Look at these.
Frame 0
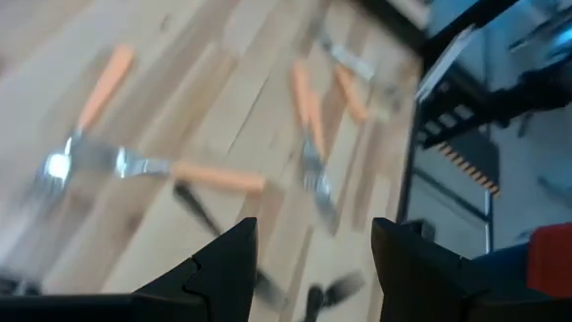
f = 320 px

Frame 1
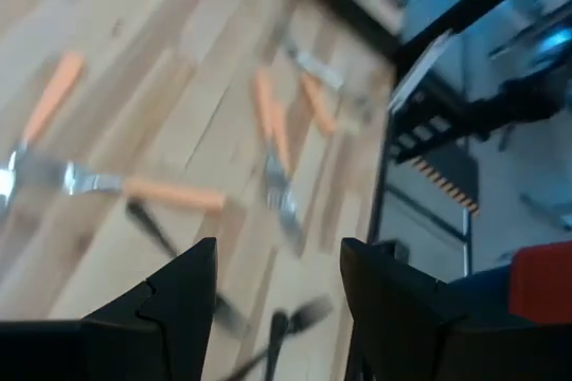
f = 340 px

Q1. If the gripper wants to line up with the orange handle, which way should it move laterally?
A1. left

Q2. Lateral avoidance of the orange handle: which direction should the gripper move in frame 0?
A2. right

